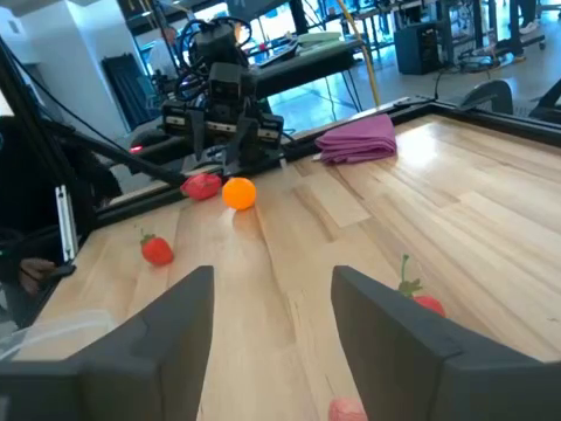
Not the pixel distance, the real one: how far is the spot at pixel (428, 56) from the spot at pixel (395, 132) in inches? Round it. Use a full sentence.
The estimated distance from the spot at pixel (395, 132) to the spot at pixel (428, 56) is 183 in.

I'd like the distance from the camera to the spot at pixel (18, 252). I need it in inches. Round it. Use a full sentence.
The distance from the camera to the spot at pixel (18, 252) is 29 in.

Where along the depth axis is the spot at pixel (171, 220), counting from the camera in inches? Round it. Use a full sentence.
The camera sees the spot at pixel (171, 220) at a depth of 27 in.

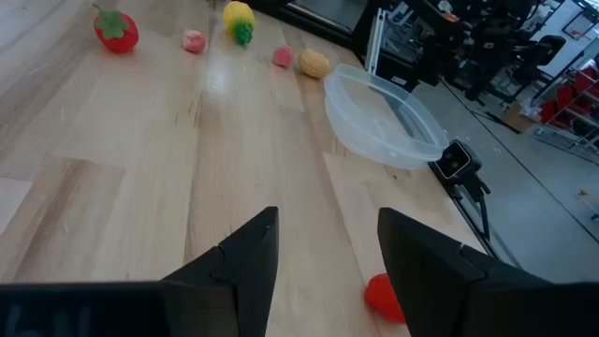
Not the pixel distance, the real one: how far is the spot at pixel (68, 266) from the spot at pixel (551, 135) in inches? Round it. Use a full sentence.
The estimated distance from the spot at pixel (551, 135) to the spot at pixel (68, 266) is 209 in.

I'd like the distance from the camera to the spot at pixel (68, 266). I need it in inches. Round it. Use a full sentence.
The distance from the camera to the spot at pixel (68, 266) is 7 in.

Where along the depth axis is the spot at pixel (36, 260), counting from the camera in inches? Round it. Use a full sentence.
The camera sees the spot at pixel (36, 260) at a depth of 6 in.

